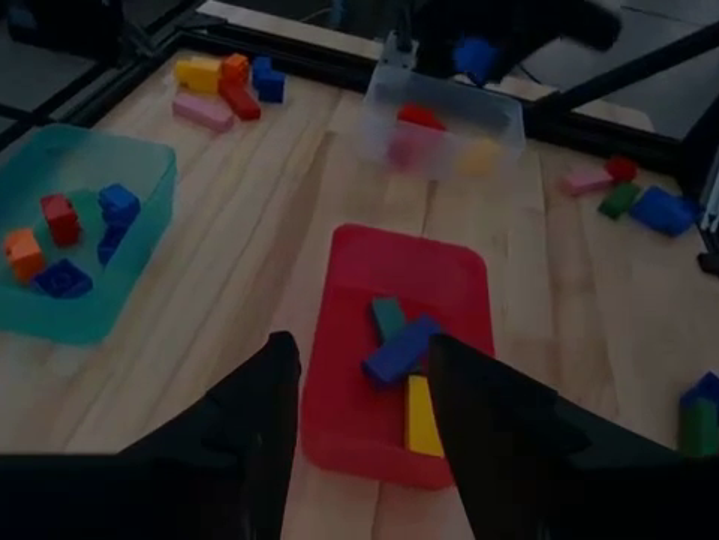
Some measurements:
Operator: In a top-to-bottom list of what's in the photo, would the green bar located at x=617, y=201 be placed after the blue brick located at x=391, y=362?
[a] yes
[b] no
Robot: [b]
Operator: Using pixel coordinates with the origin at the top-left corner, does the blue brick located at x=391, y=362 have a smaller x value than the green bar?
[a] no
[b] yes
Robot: [b]
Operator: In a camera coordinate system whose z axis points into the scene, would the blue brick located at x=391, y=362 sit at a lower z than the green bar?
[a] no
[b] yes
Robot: [b]
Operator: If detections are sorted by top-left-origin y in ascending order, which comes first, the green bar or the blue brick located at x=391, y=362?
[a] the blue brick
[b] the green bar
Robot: [b]
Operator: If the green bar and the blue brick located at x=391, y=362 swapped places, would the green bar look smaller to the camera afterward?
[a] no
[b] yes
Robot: [a]
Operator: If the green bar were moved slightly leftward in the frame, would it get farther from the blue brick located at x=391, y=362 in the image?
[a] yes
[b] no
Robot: [b]
